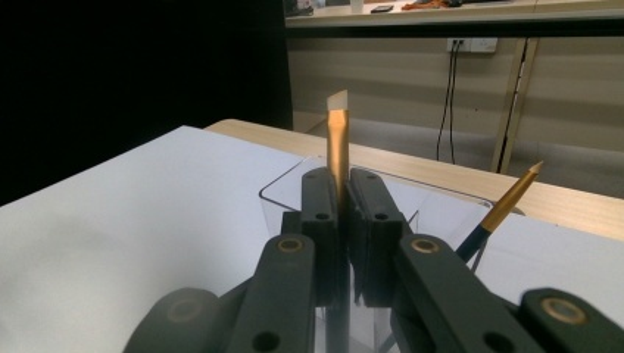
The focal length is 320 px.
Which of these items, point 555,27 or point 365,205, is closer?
point 365,205

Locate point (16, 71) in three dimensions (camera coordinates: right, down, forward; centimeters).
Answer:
(-94.3, -33.3, 101.9)

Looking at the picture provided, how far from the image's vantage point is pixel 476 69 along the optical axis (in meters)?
1.235

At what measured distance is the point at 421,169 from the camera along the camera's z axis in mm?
422

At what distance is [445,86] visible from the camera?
1.325m

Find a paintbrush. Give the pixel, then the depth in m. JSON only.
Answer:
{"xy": [337, 147], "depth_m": 0.092}

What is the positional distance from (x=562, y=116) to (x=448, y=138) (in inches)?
16.91

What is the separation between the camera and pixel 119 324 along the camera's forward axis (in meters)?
0.248

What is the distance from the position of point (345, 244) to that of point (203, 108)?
1.632 metres

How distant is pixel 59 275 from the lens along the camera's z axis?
0.301m

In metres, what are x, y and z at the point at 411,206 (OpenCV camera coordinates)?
(0.064, 0.020, 0.205)

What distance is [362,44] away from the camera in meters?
1.454

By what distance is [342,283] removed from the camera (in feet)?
0.290

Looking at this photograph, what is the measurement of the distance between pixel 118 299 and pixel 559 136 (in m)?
1.468

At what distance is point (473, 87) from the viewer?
1273 mm

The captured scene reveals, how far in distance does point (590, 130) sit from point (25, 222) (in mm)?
1564

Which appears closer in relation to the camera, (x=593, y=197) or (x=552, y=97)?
(x=593, y=197)

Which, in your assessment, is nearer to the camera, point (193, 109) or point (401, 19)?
point (401, 19)
